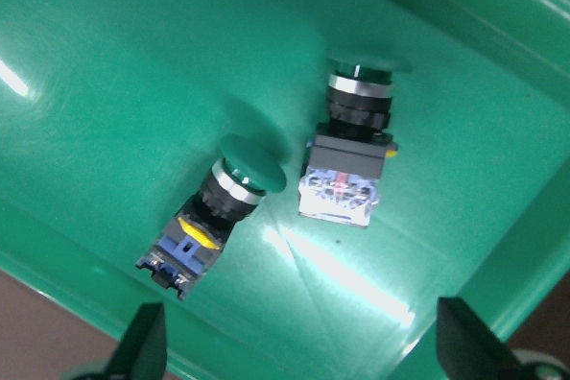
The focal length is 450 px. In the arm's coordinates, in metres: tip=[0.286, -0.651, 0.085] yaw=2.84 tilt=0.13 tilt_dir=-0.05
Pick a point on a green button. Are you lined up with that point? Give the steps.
Green button: pixel (250, 163)
Going straight down, the gripper lands at: (305, 236)
Offset right in the picture ≈ -0.023 m
Offset up in the picture ≈ 0.044 m
Picture right, in the arm's axes = (cos(yaw), sin(yaw)) = (cos(2.84), sin(2.84)) = (-0.955, 0.297)
Picture up, in the arm's axes = (-sin(yaw), cos(yaw)) = (-0.297, -0.955)
Move = offset right × picture right + offset up × picture up = -0.023 × (-0.955, 0.297) + 0.044 × (-0.297, -0.955) = (0.009, -0.049) m
Target = tip + move = (0.286, -0.651) + (0.009, -0.049) = (0.295, -0.700) m
Distance to move = √(0.009² + (-0.049)²) = 0.050 m
Lined up (within 0.02 m)? 0.050 ≥ 0.02, so no
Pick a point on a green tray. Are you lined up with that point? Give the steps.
Green tray: pixel (146, 39)
Going straight down, the gripper lands at: (305, 236)
Offset right in the picture ≈ -0.079 m
Offset up in the picture ≈ 0.103 m
Picture right, in the arm's axes = (cos(yaw), sin(yaw)) = (cos(2.84), sin(2.84)) = (-0.955, 0.297)
Picture up, in the arm's axes = (-sin(yaw), cos(yaw)) = (-0.297, -0.955)
Move = offset right × picture right + offset up × picture up = -0.079 × (-0.955, 0.297) + 0.103 × (-0.297, -0.955) = (0.045, -0.122) m
Target = tip + move = (0.286, -0.651) + (0.045, -0.122) = (0.331, -0.773) m
Distance to move = √(0.045² + (-0.122)²) = 0.130 m
Lined up (within 0.02 m)? 0.130 ≥ 0.02, so no
